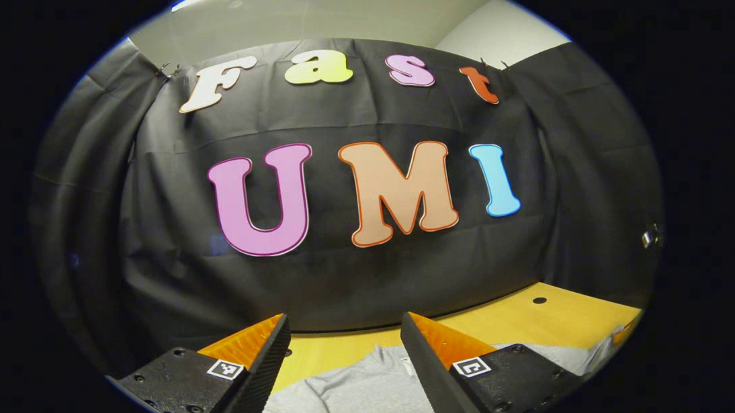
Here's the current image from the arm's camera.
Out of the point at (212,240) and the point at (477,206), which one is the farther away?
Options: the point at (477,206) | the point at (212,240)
the point at (477,206)
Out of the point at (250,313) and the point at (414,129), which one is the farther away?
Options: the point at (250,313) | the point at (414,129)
the point at (414,129)
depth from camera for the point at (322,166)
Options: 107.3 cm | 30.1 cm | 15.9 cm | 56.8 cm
56.8 cm
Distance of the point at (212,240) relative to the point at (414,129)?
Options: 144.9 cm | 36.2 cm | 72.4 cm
72.4 cm
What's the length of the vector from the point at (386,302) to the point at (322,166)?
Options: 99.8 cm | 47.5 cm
47.5 cm
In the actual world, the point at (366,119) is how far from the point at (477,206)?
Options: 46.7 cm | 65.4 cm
46.7 cm
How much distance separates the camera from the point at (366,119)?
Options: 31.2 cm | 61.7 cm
61.7 cm
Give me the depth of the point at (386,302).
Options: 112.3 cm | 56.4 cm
56.4 cm
